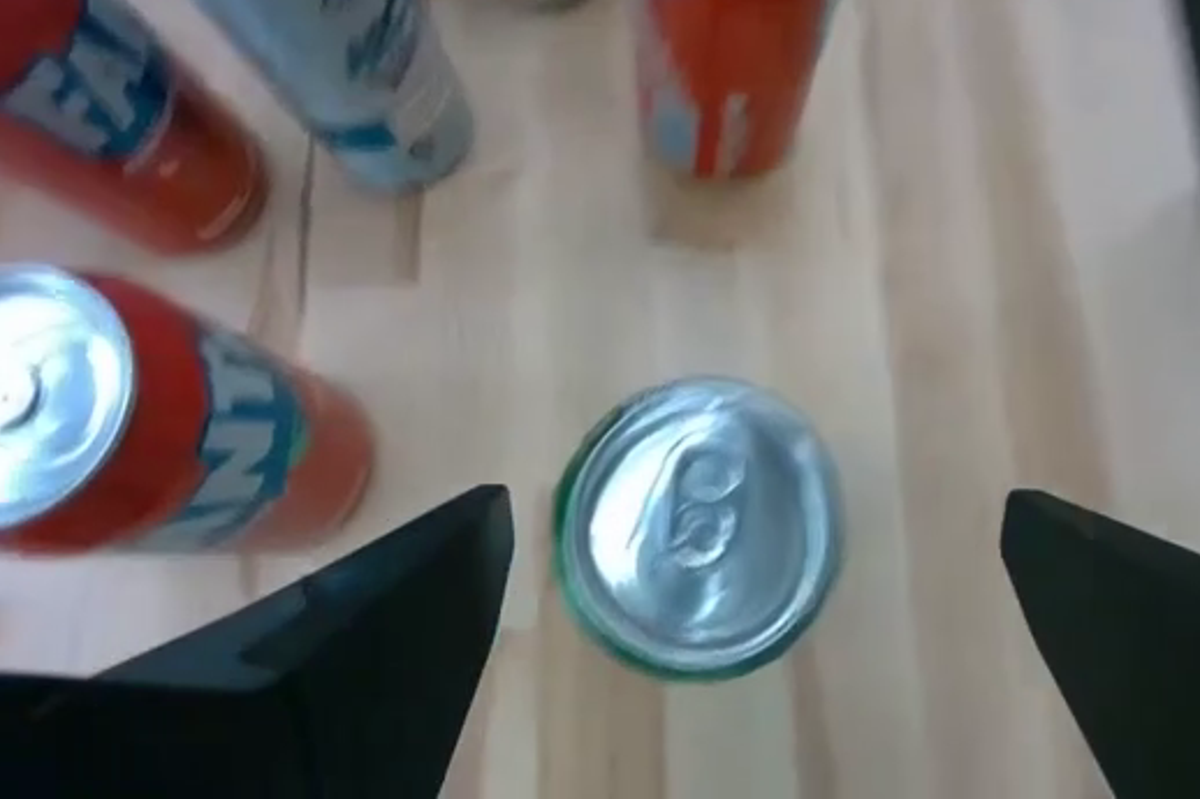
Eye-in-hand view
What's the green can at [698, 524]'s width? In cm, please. About 5.8 centimetres across.
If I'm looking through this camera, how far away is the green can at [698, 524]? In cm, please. Approximately 14.7 centimetres.
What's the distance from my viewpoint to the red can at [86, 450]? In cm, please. Close to 14.9 centimetres.
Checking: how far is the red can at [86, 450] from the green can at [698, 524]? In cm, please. Just about 12.4 centimetres.
